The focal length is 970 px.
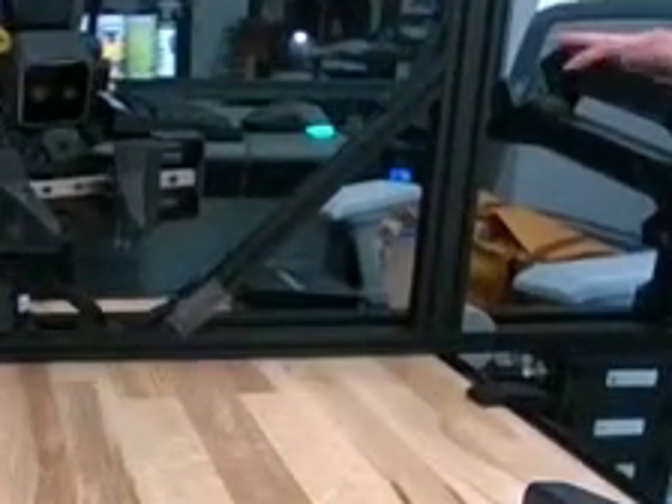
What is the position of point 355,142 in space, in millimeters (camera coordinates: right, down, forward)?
(10, -82, 782)

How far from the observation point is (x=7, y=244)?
53.9 cm

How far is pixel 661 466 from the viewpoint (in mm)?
927

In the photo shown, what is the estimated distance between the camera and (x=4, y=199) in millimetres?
529

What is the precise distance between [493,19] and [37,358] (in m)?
0.427

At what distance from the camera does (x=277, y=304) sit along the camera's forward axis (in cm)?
87.6

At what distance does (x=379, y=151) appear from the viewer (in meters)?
0.786

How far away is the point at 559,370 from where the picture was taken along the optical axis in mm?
876

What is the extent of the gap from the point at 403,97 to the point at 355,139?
0.158 ft

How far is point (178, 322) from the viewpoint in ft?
2.506

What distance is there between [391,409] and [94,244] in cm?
25.0

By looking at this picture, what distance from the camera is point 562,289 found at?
1.234m

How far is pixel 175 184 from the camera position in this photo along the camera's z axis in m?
0.607

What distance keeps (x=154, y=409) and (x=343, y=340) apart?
20.3 cm

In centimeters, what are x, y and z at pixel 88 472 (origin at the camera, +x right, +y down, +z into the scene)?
(-14.5, 13.0, 55.4)

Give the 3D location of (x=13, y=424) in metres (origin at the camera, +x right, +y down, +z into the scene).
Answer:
(-0.210, 0.112, 0.608)

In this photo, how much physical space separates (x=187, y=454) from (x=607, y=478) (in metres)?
0.255

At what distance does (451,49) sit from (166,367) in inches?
12.69
